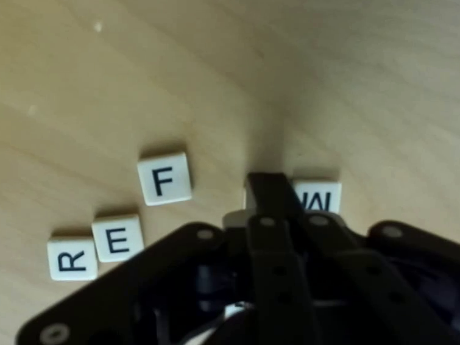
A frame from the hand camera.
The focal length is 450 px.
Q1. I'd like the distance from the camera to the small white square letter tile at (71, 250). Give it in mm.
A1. ~182 mm.

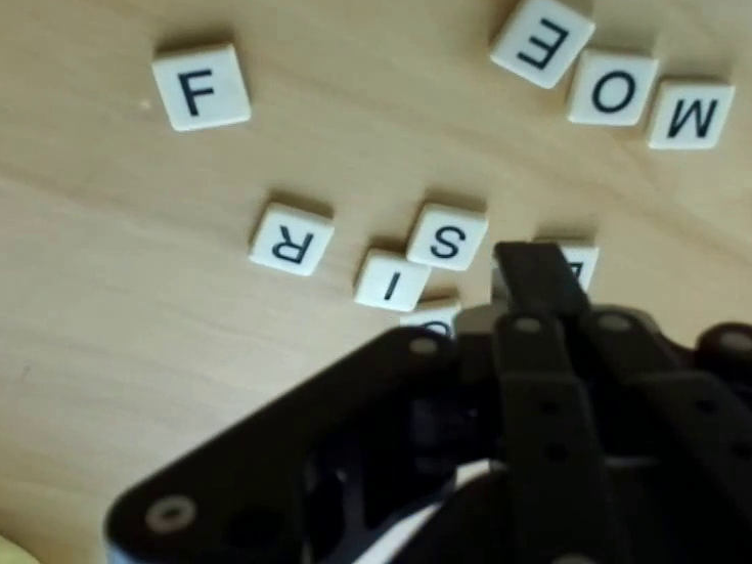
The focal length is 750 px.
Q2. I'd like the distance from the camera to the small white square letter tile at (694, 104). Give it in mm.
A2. ~191 mm.

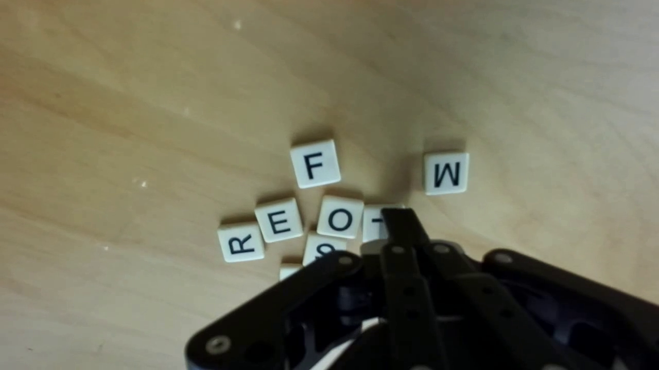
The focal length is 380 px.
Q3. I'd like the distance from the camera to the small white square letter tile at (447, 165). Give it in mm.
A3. ~164 mm.

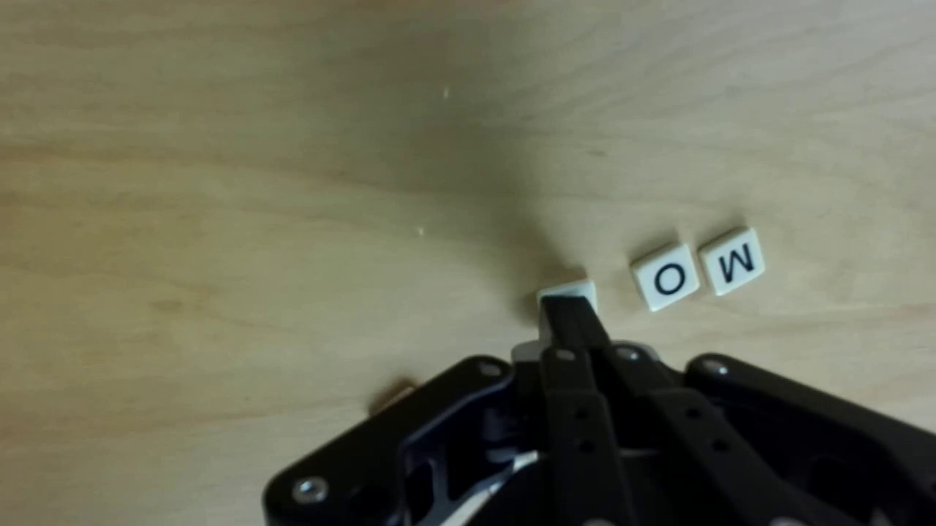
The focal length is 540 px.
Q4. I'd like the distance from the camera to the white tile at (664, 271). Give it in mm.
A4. ~176 mm.

